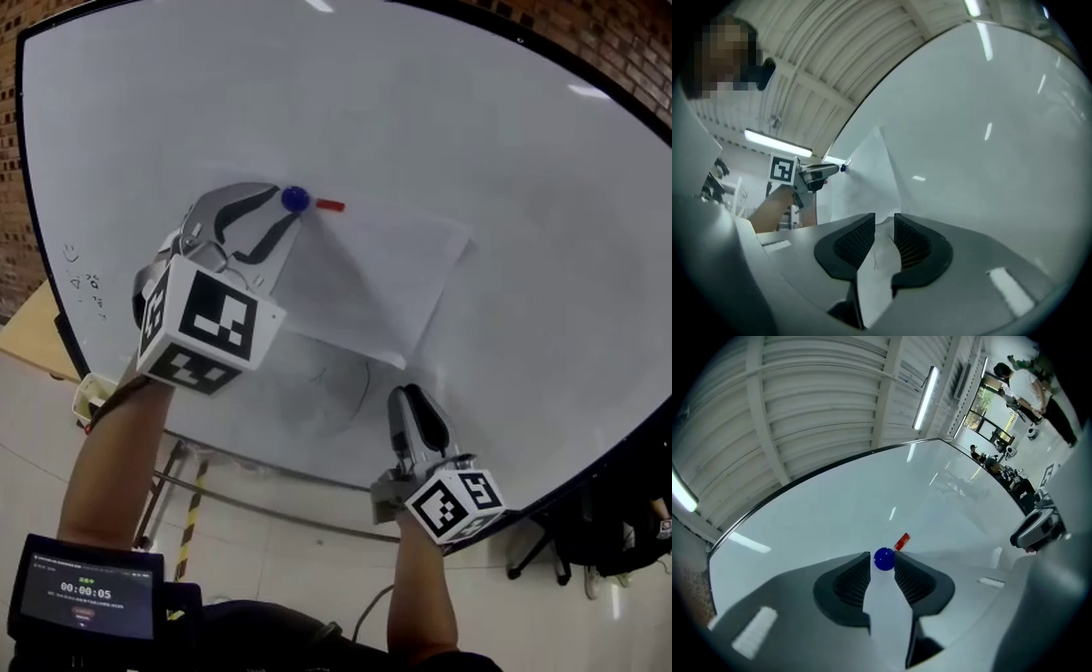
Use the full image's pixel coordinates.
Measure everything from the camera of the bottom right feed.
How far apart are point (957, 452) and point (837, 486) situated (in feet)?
1.96

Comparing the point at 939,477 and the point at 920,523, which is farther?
the point at 939,477

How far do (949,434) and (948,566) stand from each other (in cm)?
476.3

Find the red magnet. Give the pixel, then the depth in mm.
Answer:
[902, 541], 131 mm

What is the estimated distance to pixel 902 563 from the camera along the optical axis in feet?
0.28

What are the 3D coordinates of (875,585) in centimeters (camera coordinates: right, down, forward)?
(-0.8, 9.6, 9.6)

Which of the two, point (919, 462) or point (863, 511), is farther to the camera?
point (919, 462)

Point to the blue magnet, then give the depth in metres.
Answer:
[885,559], 0.097 metres

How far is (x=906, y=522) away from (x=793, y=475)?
1556 mm

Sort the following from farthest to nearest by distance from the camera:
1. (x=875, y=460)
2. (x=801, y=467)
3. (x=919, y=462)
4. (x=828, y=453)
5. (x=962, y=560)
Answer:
(x=828, y=453), (x=801, y=467), (x=919, y=462), (x=875, y=460), (x=962, y=560)

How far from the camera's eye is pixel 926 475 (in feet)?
0.76

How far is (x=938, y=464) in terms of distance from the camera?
0.28 metres

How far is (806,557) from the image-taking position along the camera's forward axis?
9.9 cm

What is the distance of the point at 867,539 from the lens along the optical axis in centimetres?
12.7

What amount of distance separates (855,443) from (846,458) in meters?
1.47

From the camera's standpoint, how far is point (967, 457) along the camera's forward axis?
16.83 inches

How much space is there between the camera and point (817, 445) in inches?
39.96

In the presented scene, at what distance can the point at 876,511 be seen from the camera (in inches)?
6.06

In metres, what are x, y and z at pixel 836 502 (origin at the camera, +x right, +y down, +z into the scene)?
(-0.075, -0.001, 0.153)
